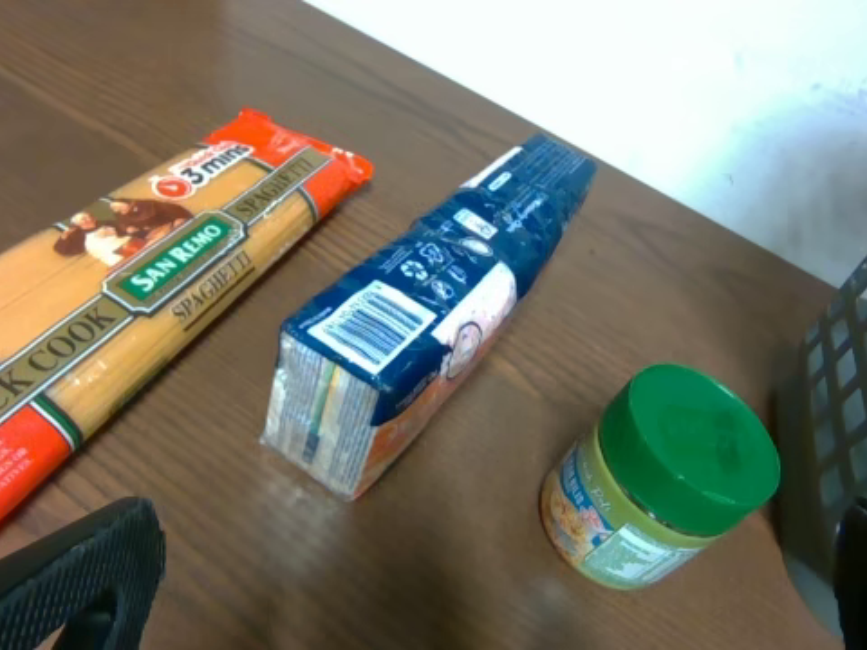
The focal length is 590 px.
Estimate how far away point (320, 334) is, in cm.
21.3
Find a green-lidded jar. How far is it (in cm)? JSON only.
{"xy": [654, 484], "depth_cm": 21.5}
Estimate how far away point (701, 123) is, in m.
0.530
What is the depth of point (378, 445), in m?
0.230
